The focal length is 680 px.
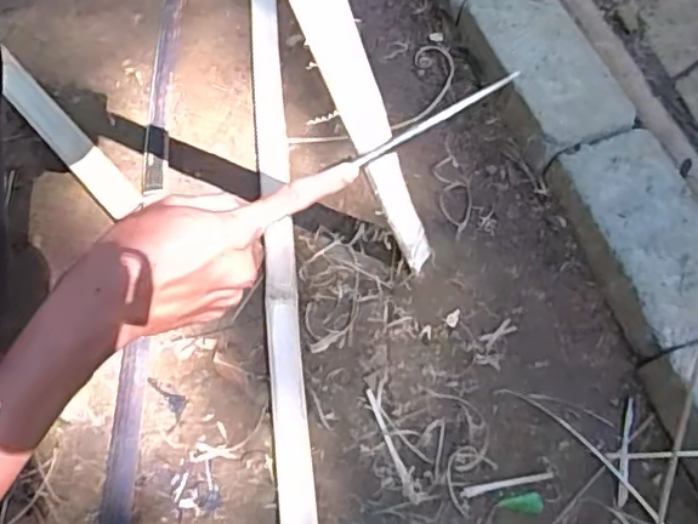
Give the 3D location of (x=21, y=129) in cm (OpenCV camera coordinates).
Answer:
(-36.0, -14.6, 71.6)

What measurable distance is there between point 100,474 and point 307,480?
0.182m

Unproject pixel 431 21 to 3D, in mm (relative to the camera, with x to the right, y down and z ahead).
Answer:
(99, -292, 802)

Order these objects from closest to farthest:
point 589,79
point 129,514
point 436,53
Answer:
point 129,514, point 589,79, point 436,53

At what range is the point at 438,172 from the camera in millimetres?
746

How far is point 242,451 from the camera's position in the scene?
2.083 ft

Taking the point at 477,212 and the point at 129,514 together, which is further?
the point at 477,212

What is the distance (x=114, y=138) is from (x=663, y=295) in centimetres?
57.6

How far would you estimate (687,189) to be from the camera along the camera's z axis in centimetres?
68.8

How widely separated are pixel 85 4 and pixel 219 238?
0.564 meters

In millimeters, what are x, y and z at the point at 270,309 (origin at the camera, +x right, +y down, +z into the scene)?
(-77, 44, 661)

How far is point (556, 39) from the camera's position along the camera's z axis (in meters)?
0.743

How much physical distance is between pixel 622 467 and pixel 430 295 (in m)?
0.225

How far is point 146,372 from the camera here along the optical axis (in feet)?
2.082

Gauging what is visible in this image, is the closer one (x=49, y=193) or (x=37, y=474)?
(x=37, y=474)

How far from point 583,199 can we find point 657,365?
166mm

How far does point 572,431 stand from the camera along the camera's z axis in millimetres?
665

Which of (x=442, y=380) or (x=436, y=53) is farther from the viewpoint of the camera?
(x=436, y=53)

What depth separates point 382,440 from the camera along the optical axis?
0.654 meters

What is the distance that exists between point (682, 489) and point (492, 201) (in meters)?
0.315

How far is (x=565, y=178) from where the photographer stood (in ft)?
2.277

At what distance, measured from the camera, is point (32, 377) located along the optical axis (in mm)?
344

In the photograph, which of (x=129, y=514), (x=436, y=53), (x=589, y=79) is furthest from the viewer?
(x=436, y=53)
